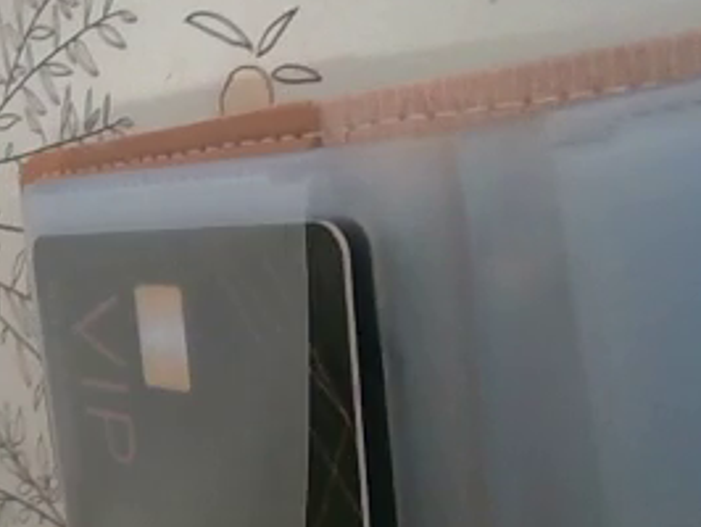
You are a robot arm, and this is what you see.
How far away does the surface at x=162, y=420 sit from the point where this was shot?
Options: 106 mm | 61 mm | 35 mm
106 mm
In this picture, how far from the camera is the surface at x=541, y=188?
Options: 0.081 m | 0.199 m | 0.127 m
0.081 m
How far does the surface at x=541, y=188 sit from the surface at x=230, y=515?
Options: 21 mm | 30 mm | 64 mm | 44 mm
44 mm
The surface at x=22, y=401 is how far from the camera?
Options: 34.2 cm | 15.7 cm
15.7 cm
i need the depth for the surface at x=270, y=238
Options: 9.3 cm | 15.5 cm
9.3 cm
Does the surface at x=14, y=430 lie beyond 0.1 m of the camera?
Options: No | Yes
Yes
